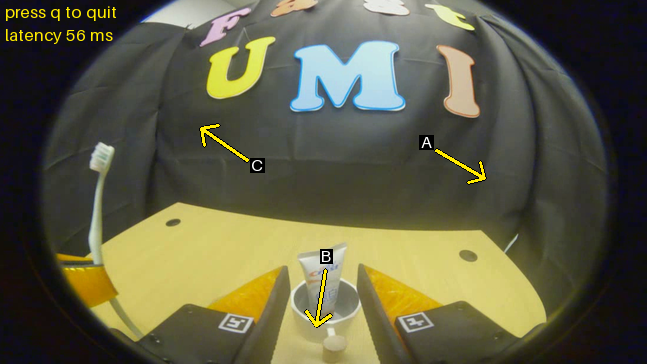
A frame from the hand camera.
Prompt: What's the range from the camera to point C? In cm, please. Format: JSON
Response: {"value_cm": 65.0}

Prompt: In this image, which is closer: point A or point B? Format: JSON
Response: {"value": "point B"}

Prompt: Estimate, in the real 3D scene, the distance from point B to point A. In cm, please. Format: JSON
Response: {"value_cm": 67.0}

